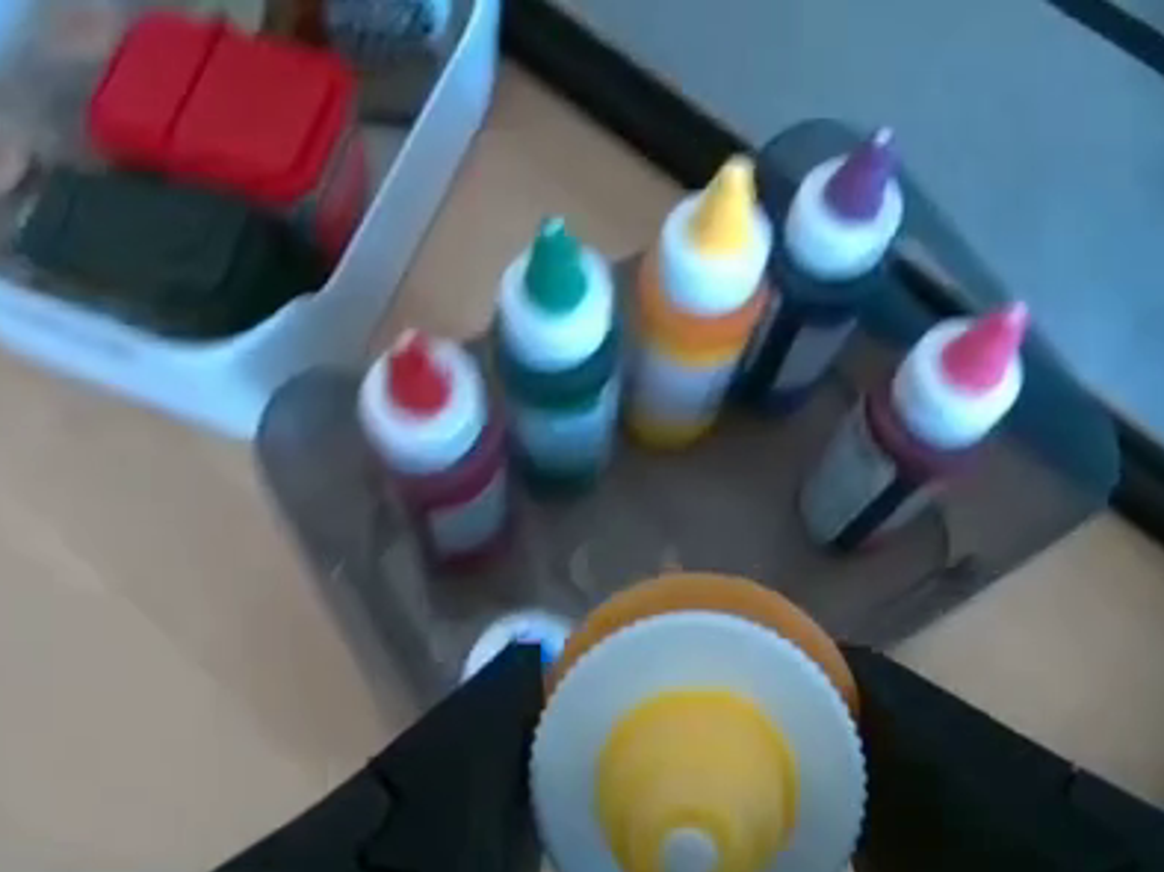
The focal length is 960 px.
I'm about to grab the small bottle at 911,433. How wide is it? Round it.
3 centimeters.
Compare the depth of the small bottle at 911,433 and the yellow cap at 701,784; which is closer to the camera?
The yellow cap.
